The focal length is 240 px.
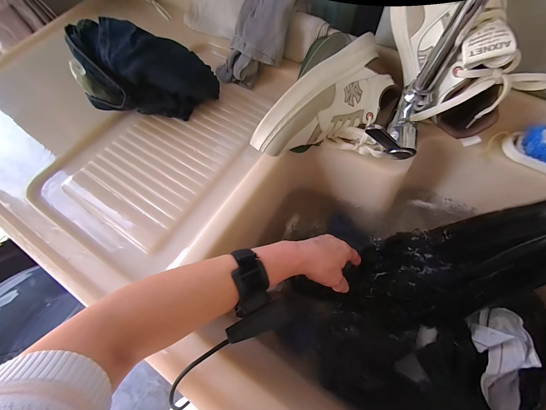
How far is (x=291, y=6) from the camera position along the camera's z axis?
44.3cm

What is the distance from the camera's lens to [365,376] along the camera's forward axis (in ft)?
1.338

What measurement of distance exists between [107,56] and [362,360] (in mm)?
653

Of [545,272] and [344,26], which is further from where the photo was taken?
[344,26]

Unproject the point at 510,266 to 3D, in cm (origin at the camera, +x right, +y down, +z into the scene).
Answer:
(28.1, 7.3, 28.5)

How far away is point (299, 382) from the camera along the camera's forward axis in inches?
16.50

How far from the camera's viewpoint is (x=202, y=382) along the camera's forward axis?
0.378m

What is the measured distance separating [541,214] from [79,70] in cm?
65.7

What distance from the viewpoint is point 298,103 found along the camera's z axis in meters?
0.322

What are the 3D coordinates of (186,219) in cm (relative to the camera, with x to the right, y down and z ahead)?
(-13.8, 2.3, 38.7)

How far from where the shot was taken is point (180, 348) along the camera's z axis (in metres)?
0.356

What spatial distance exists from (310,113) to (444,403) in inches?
19.26

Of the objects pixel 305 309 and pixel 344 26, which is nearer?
pixel 305 309

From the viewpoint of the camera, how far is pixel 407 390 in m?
0.391

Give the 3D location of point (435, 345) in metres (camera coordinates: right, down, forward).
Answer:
(0.269, 0.233, 0.401)

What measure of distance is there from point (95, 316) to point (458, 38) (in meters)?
0.458

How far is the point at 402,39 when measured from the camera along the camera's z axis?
0.337 meters

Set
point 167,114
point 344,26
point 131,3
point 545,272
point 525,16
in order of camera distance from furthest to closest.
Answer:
point 131,3 → point 344,26 → point 167,114 → point 525,16 → point 545,272

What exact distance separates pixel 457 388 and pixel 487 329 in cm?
10.2

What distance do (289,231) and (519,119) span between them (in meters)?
0.425

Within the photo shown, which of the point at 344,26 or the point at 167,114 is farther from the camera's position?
the point at 344,26

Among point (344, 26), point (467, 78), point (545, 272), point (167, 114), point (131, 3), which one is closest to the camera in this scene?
point (545, 272)

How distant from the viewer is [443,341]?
39.9cm
